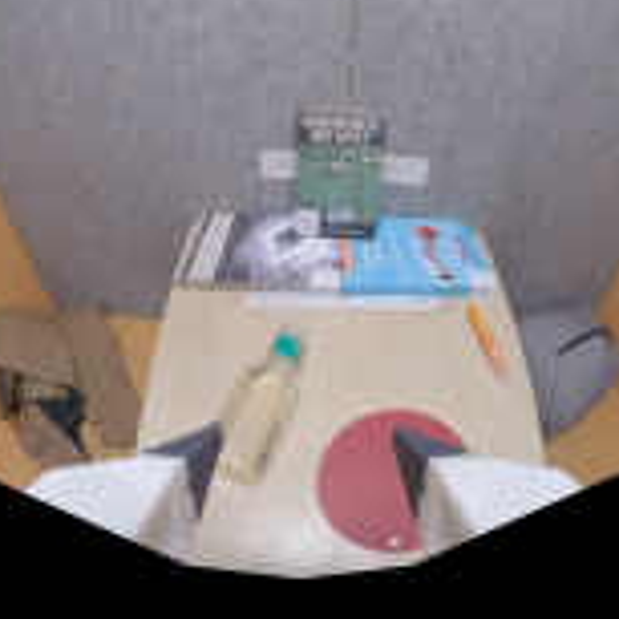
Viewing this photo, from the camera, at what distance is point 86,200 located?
0.622 m

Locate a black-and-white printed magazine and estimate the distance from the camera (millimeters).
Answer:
(256, 248), 576 millimeters

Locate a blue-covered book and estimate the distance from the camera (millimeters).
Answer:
(422, 252), 571 millimeters

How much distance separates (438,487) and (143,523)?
0.259 ft

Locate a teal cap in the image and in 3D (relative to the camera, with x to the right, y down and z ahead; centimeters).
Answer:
(289,345), at (-2.5, 4.7, 44.4)

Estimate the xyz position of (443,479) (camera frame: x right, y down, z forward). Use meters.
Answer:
(0.038, 0.050, 0.087)

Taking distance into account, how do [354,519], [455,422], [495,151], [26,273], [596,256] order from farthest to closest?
[26,273]
[596,256]
[495,151]
[455,422]
[354,519]

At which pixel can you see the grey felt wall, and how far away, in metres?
[151,50], 0.411 metres

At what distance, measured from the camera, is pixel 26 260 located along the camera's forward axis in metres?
0.741

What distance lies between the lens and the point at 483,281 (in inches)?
20.89

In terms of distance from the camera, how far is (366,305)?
0.526 m

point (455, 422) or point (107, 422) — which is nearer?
point (455, 422)

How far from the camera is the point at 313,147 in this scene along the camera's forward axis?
1.691 ft

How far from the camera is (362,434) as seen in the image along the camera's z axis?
0.392 m

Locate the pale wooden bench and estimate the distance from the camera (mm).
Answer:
(378, 337), 492 mm

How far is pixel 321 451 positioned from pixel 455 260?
1.236 ft

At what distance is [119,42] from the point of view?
391mm

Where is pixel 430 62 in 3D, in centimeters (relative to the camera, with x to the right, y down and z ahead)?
(19.4, -37.3, 42.4)

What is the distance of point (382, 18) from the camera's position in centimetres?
37.8

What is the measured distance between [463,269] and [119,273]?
2.485ft

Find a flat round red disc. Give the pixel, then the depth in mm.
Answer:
[382, 471], 361 mm

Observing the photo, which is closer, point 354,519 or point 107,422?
point 354,519

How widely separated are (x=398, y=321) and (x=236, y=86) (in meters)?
0.443
